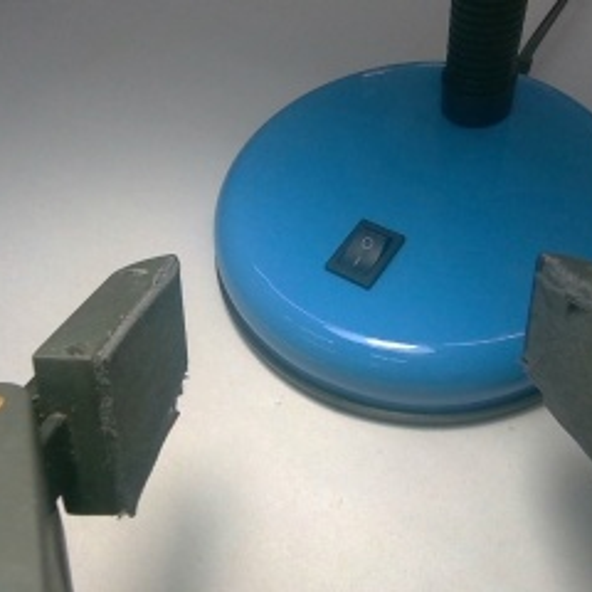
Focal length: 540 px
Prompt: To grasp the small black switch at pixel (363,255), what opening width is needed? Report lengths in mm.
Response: It's about 14 millimetres across.

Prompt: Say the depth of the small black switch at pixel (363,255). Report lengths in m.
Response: Roughly 0.154 metres.

